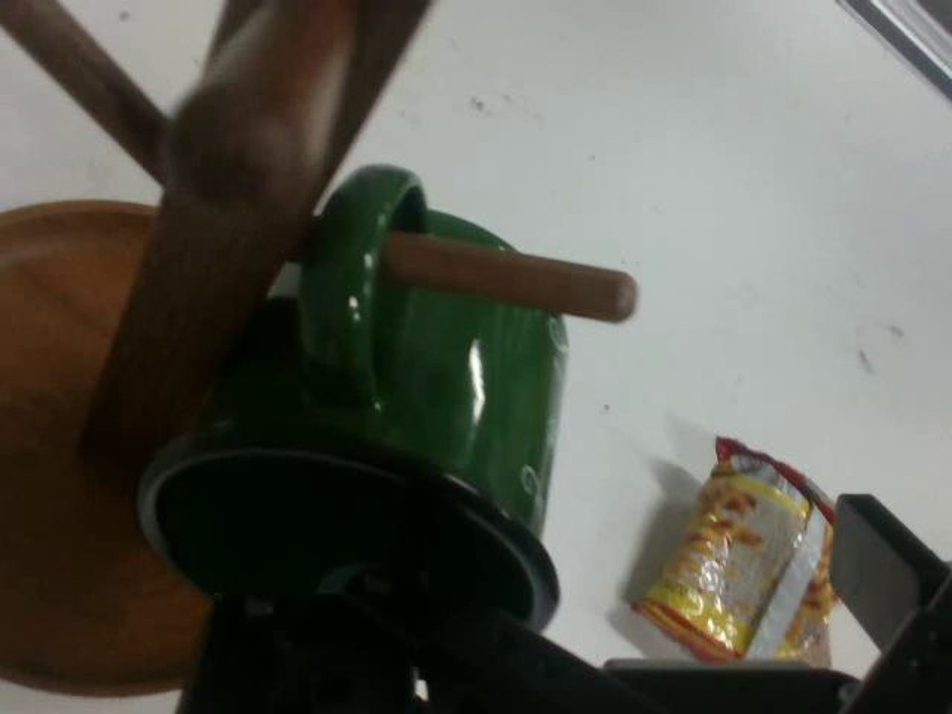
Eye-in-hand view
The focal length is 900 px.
Roughly how far is the mug at pixel (445, 372) from the rounded wooden peg at pixel (506, 277) in the actual scene? Reply in plain English.
Answer:
1.2 inches
What is the longest measurement of the rounded wooden peg at pixel (506, 277)? Reply in plain English.
Answer:
Around 1.8 inches, longest side.
